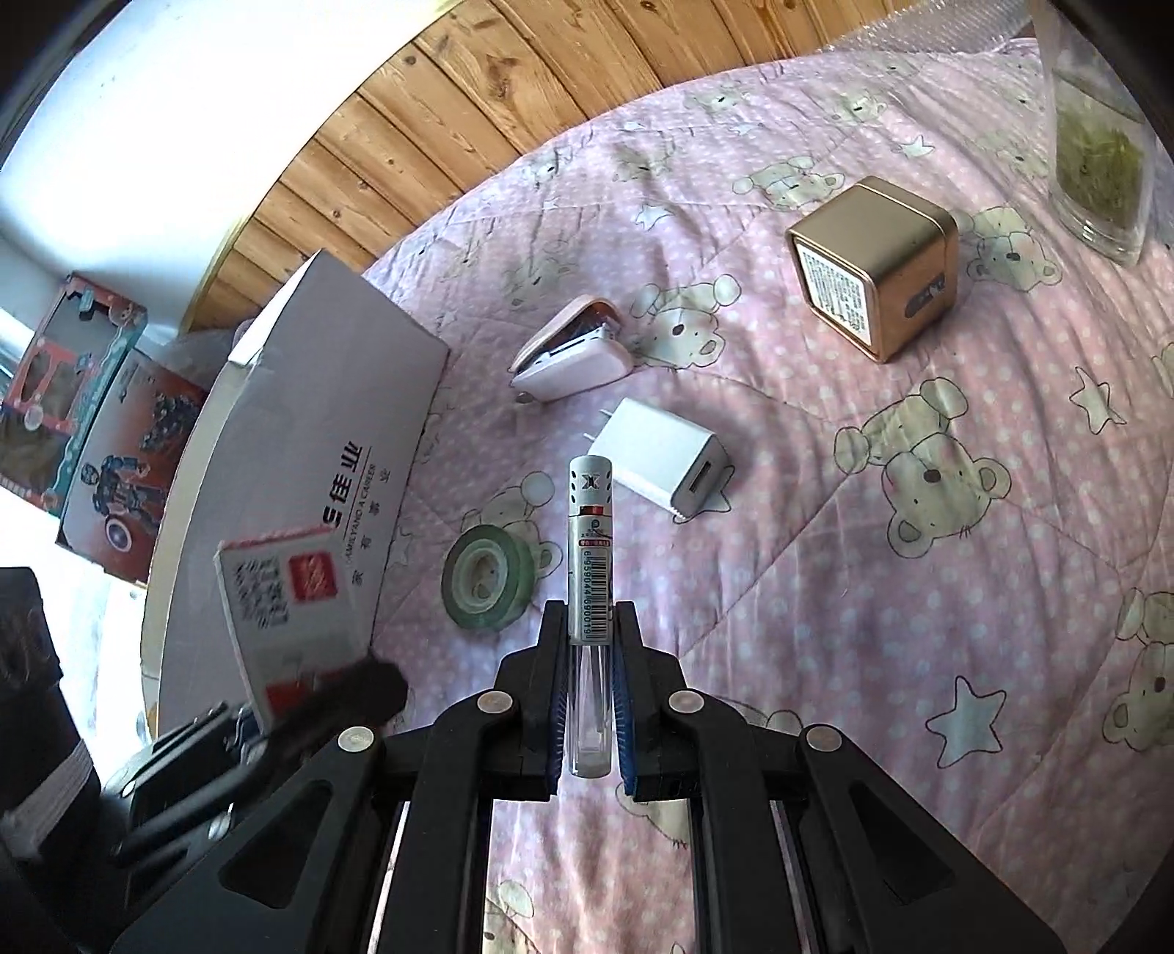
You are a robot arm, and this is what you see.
which is bigger, the barcode label located at x=258, y=577 or the tape roll located at x=486, y=584, in real life?
Answer:
the tape roll
Left or right: which way does the white charger located at x=662, y=455 travel to reach the barcode label located at x=258, y=577 in this shot?
Answer:
left
In comparison to the tape roll located at x=486, y=584, how is the gold tin located at x=874, y=256 placed relative to the camera: closer or farther?
Answer:
closer
is the barcode label located at x=258, y=577 left or right of the tape roll located at x=486, y=584 in this picture?
Answer:
left
The gold tin located at x=874, y=256 is the target. Which way does the white charger located at x=662, y=455 have to move in the image to reach it, right or left?
Answer:
right
